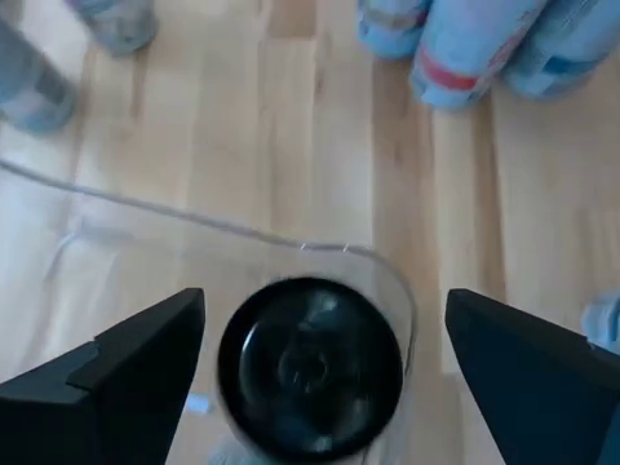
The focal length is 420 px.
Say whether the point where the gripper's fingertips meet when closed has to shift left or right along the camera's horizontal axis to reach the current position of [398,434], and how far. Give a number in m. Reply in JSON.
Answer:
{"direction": "right", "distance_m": 0.050}

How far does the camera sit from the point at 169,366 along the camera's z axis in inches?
3.28

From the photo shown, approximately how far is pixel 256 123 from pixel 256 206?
6.5 centimetres

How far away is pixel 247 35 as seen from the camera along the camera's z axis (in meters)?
0.331

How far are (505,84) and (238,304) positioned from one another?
0.825ft

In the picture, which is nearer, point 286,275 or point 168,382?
point 168,382

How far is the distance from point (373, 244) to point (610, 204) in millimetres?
163

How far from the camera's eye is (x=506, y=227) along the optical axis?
0.950 feet

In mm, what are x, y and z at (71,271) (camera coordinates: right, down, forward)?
(-171, 28, 291)

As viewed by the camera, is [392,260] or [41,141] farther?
[41,141]

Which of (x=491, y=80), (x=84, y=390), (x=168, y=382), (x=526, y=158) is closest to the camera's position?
(x=84, y=390)

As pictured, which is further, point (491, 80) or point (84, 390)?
point (491, 80)

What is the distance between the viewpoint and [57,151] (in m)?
0.312

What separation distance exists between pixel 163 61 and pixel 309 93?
0.121 meters

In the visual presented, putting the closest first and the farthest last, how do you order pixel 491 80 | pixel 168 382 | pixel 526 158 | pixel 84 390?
pixel 84 390, pixel 168 382, pixel 491 80, pixel 526 158

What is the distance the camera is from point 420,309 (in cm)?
27.9

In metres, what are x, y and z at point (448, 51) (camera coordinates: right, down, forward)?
(0.082, -0.107, 0.250)

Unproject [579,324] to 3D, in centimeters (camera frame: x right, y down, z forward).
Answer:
(17.3, 5.9, 27.3)

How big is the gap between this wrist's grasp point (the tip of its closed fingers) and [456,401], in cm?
19.8

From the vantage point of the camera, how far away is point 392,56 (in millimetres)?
312

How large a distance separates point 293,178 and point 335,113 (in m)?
0.060

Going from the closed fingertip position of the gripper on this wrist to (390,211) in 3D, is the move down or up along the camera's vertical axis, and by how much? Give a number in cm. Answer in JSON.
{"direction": "up", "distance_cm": 3.5}

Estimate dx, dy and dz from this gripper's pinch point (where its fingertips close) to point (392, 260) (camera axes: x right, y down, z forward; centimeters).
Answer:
(5.0, -0.1, 17.7)

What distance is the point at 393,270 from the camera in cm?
28.5

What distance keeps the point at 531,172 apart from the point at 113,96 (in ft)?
1.042

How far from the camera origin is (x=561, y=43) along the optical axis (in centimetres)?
25.0

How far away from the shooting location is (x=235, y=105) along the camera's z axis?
318mm
